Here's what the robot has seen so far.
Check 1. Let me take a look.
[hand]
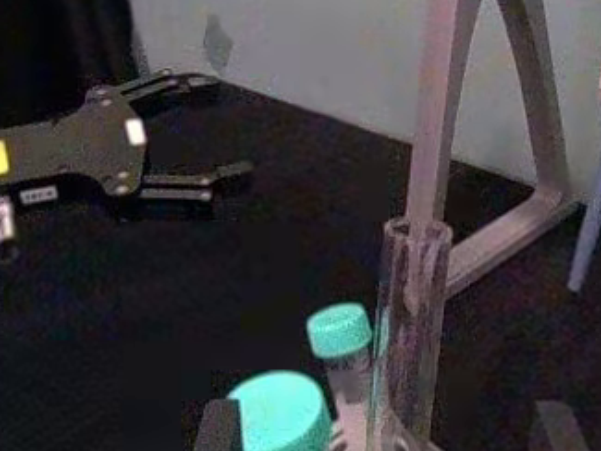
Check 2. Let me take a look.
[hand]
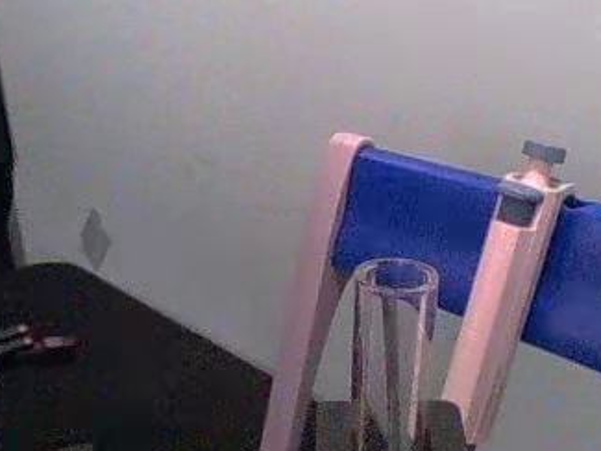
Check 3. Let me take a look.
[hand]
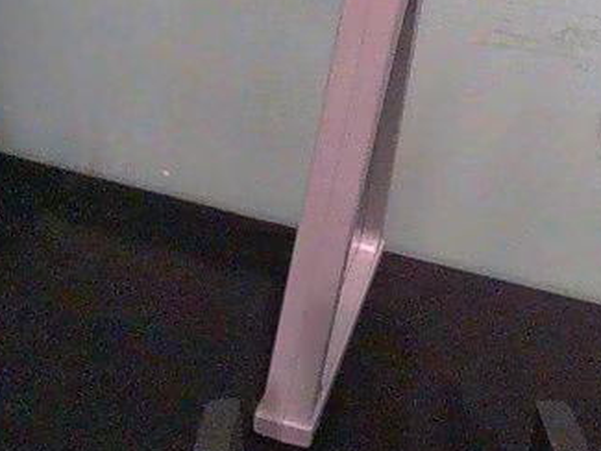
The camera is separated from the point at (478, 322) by 40.6 cm.
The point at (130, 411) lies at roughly 31.9 cm from the camera.
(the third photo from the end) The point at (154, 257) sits 54.3 cm from the camera.
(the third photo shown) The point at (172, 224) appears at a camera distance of 45.5 cm.
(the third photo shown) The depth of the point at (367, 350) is 37.3 cm.
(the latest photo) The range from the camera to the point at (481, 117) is 41.2 cm.
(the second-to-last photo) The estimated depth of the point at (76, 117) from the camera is 83.2 cm.
